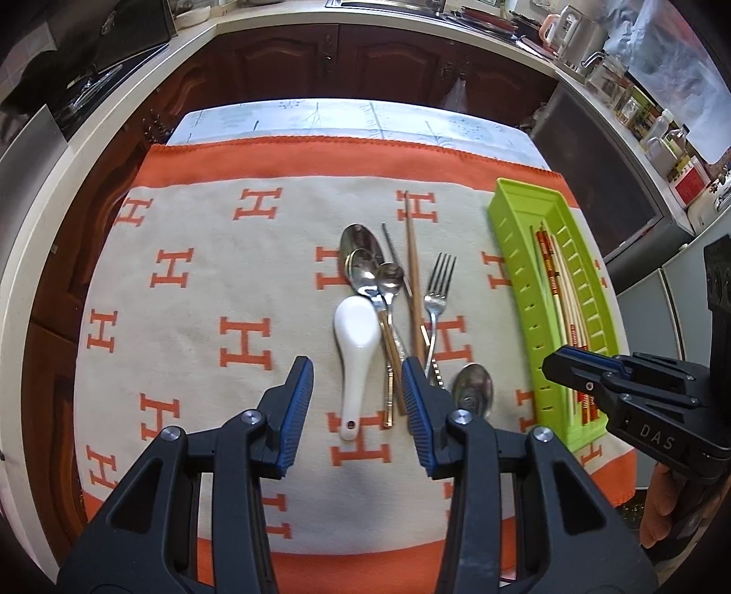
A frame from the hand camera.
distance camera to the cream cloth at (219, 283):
0.23 m
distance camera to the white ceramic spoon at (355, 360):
0.20 m
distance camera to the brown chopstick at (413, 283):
0.24 m
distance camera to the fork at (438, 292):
0.25 m
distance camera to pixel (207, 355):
0.20 m
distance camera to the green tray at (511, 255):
0.26 m
